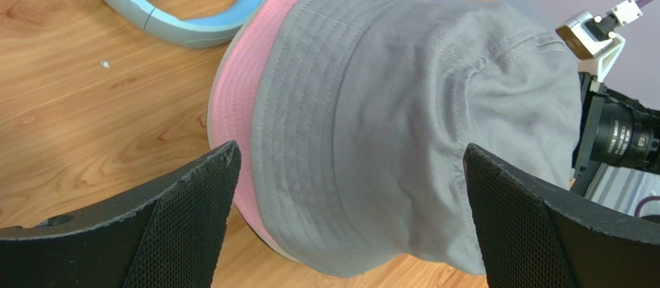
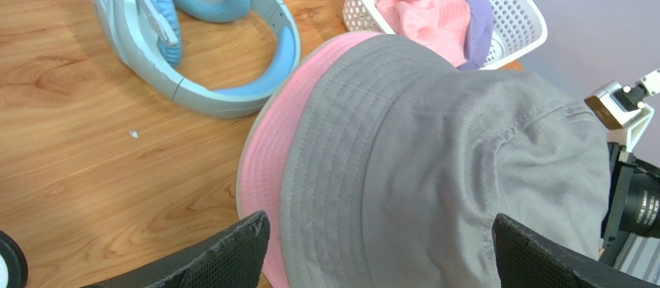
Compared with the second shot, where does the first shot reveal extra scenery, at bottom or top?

bottom

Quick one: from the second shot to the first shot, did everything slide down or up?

up

